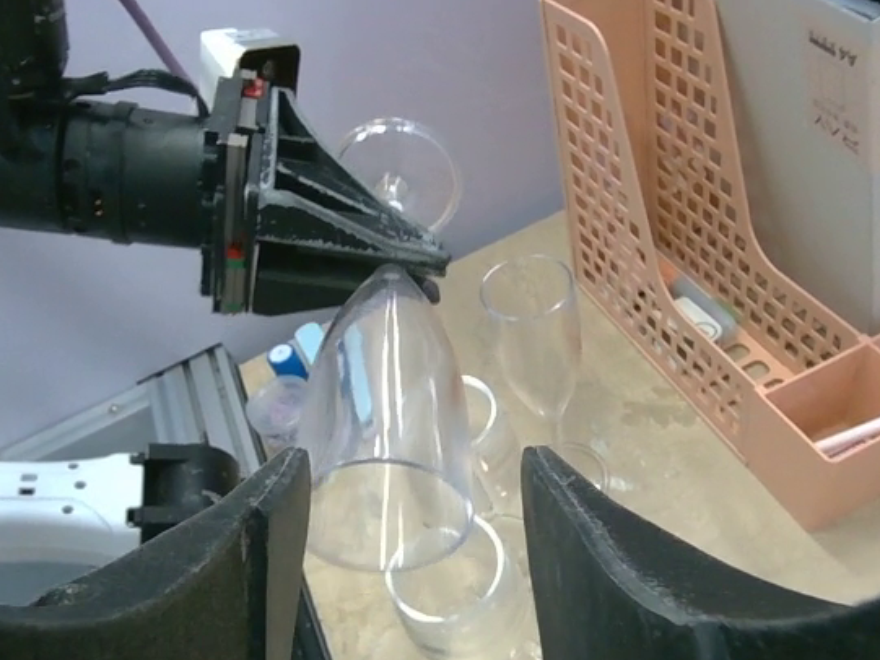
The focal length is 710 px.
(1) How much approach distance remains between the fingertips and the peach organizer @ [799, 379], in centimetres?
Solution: 20.9 cm
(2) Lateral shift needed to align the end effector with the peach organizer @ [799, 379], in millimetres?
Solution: Right: 247 mm
